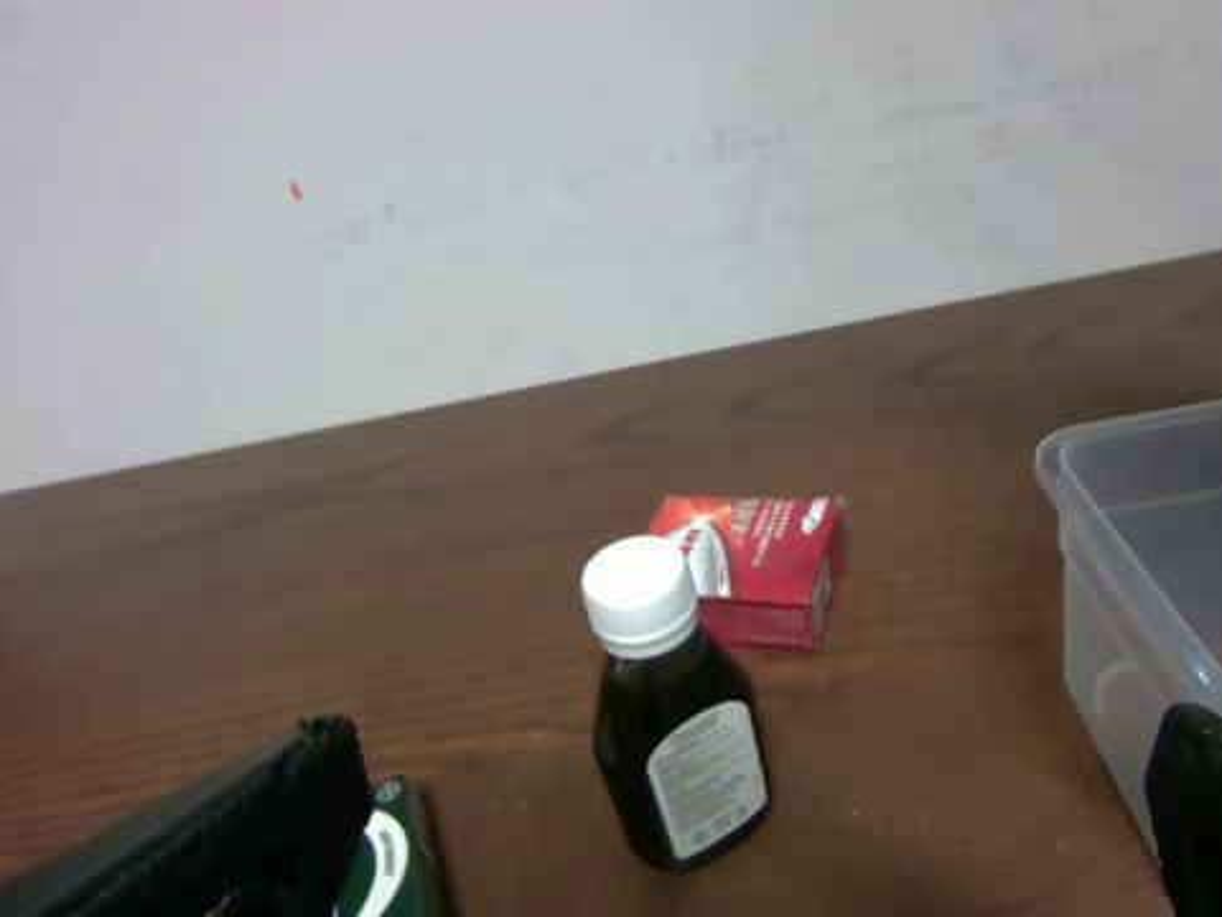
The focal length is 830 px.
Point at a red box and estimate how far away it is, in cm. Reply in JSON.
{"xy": [762, 543], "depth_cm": 35.0}
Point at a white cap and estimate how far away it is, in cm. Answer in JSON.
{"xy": [637, 576], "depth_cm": 22.1}
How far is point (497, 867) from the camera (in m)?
0.277
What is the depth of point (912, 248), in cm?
58.9
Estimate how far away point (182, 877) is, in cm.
6.6
